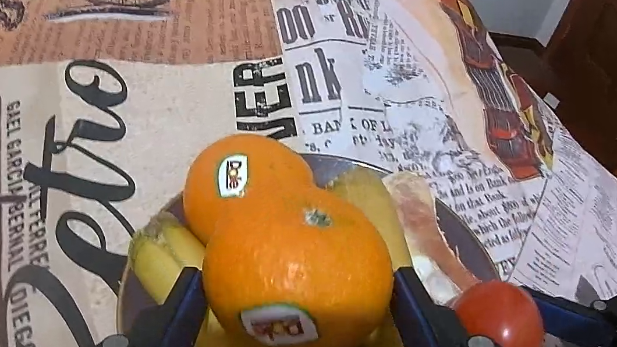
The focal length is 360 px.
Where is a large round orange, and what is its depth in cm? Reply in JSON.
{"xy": [297, 270], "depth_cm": 9.1}
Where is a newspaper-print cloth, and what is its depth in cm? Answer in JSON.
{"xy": [64, 120], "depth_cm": 22.0}
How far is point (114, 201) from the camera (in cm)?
19.7
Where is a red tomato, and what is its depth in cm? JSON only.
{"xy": [497, 310], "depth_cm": 11.4}
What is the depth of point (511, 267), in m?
0.20
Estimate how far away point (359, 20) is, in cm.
31.8
